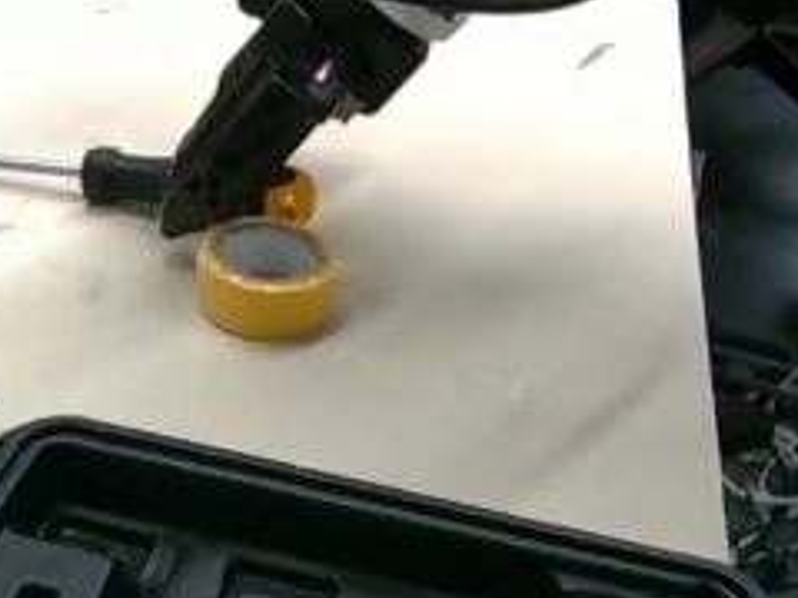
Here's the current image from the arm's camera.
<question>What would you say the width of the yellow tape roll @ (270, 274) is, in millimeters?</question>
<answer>It's about 45 millimeters across.</answer>
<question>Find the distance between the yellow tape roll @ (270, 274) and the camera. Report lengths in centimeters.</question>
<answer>Roughly 41.9 centimeters.</answer>
